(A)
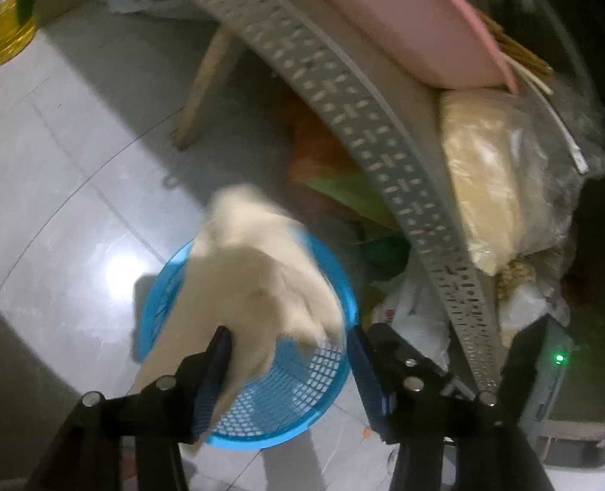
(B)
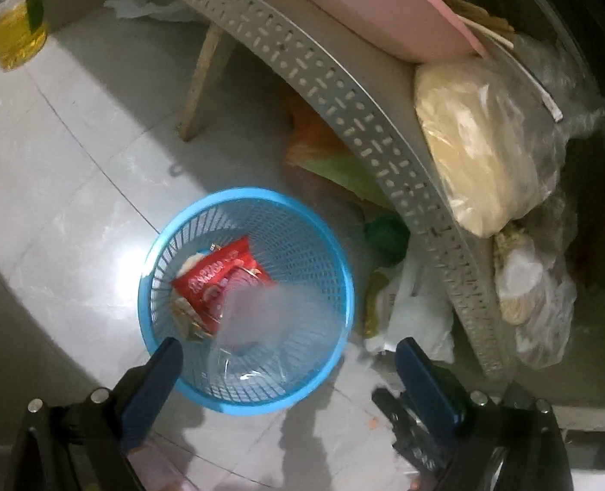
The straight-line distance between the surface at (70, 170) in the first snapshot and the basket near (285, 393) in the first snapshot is 19.8 inches.
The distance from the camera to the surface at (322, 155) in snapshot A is 16.8 inches.
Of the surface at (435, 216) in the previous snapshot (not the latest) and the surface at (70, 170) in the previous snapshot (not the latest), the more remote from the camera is the surface at (70, 170) in the previous snapshot (not the latest).
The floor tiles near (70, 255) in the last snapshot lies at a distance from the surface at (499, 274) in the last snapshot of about 24.8 inches.
